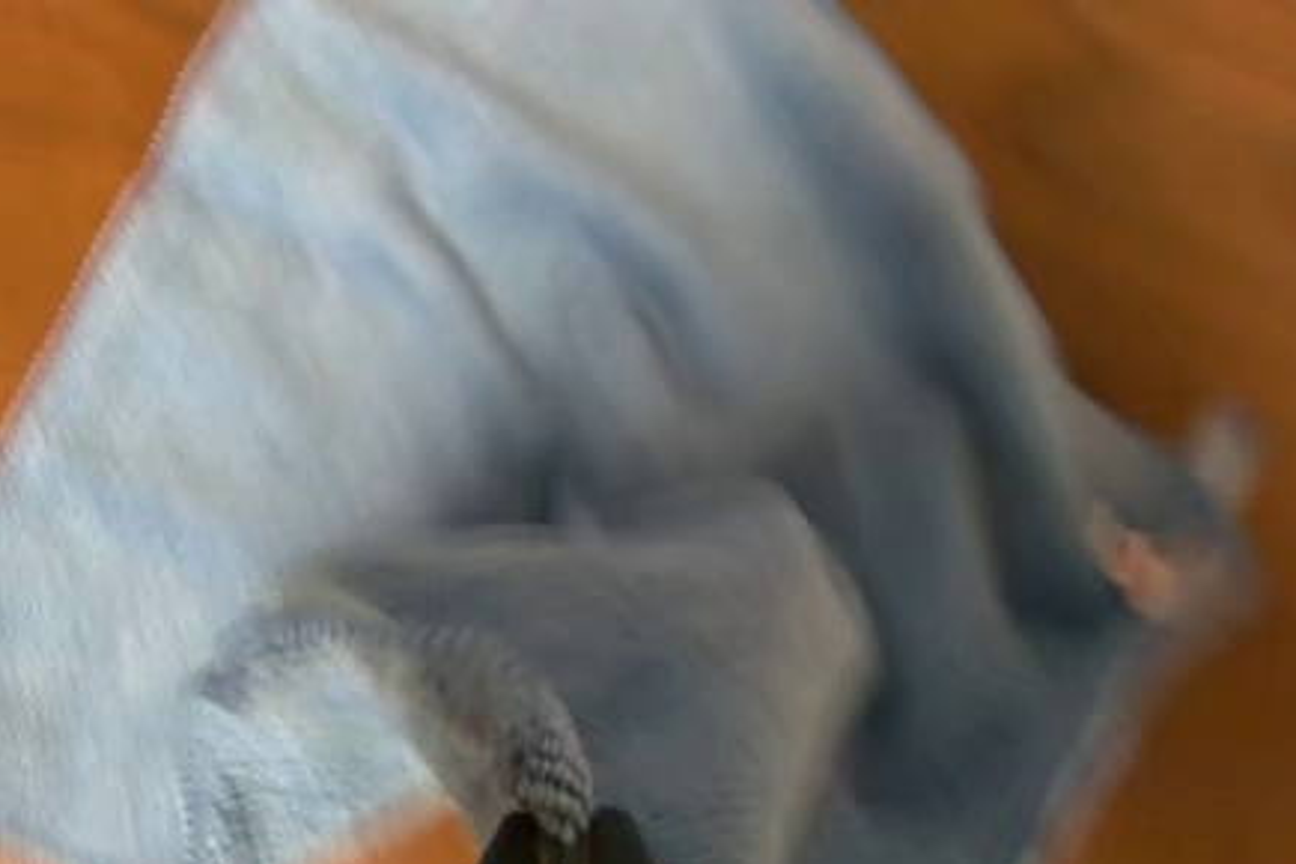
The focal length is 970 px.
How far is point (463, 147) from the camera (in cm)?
23.5
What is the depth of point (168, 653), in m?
0.213
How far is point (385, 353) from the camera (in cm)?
22.9
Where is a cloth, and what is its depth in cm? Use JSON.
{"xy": [552, 472], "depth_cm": 23.1}
